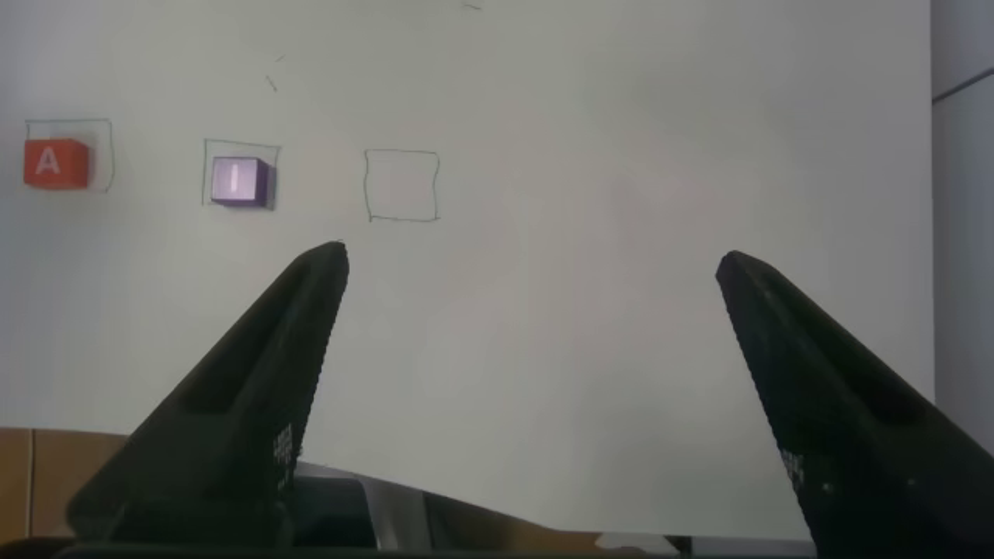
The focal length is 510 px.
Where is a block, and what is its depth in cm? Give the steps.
Location: (56, 157)
Edge pixels: (56, 138), (56, 190)
Span in pixels = 190 − 138 = 52 px
Physical span ≈ 3.3 cm
Distance = focal length × physical span ÷ span in pixels = 510 × 3.3 ÷ 52 = 32.4 cm
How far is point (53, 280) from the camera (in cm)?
33.5
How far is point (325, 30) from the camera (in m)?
0.348
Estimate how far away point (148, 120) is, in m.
0.343
